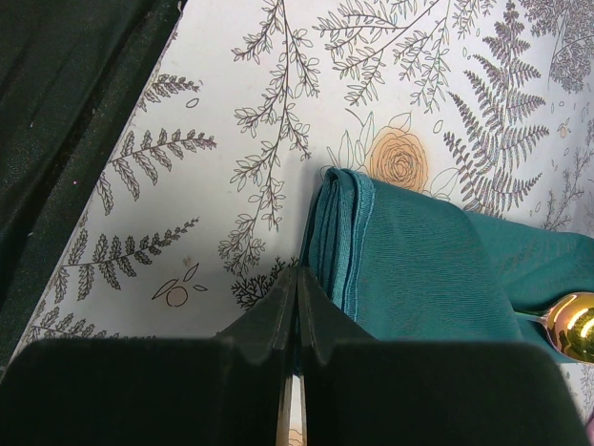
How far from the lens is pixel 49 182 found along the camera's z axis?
0.112m

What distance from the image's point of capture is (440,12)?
0.190 m

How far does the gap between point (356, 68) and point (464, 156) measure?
84 millimetres

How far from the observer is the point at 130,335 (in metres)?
0.125

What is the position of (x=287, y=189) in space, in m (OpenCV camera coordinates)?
(-0.004, -0.013, 0.151)

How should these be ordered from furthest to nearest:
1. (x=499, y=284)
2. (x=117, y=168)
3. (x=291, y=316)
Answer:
(x=499, y=284) > (x=117, y=168) > (x=291, y=316)

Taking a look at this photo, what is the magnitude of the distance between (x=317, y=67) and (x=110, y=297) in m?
0.118

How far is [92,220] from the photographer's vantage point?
117mm

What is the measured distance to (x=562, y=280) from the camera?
22.9 centimetres

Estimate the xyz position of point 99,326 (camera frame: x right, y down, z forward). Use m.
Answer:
(-0.064, 0.033, 0.120)

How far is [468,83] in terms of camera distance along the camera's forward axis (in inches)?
8.03

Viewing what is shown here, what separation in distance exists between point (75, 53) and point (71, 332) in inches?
3.38

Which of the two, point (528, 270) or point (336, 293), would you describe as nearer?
point (336, 293)

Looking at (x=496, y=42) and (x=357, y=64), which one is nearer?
(x=357, y=64)

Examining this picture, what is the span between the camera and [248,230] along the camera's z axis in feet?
0.472

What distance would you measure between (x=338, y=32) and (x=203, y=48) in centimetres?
6.1

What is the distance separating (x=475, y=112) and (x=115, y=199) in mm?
189

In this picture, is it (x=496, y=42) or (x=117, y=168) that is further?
(x=496, y=42)

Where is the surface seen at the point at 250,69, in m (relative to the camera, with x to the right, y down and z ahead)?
(-0.018, -0.058, 0.141)

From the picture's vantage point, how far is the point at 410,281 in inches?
6.49

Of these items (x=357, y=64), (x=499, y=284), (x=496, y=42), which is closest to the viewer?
(x=357, y=64)

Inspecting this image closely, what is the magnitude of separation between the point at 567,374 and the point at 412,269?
0.217m

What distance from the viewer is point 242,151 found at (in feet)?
0.463
